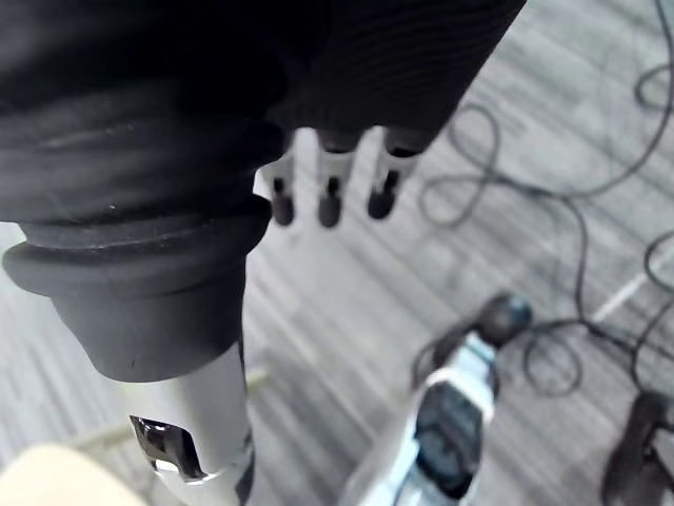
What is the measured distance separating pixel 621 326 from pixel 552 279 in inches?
4.53

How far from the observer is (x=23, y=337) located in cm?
104.3

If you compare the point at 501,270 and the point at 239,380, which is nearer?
the point at 239,380

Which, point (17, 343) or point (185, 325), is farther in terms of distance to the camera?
point (17, 343)

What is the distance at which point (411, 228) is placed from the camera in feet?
2.055

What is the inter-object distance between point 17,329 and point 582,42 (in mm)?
1684

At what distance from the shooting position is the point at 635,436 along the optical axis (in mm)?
465

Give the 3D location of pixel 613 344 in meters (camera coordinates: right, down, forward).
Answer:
(0.443, 0.122, 0.489)

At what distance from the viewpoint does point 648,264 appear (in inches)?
19.00

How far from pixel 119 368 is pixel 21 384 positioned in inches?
55.58

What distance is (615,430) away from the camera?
476 millimetres

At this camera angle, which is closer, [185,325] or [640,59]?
[185,325]

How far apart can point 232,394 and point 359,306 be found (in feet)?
1.930

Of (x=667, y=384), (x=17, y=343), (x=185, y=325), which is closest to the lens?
(x=185, y=325)

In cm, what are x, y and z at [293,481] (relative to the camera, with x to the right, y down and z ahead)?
(-7.1, 45.0, 66.5)

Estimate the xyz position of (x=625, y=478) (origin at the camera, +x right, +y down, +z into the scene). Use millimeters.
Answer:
(447, 319, 464)

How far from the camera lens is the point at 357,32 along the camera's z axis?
0.045 meters

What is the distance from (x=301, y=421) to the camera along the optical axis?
26.47 inches

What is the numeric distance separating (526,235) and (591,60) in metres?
0.318

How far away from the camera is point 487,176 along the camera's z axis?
58.3 centimetres

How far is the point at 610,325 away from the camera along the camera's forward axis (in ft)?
1.619

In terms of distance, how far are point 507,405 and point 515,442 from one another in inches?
2.31

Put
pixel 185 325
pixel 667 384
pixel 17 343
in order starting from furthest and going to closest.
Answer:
pixel 17 343
pixel 667 384
pixel 185 325
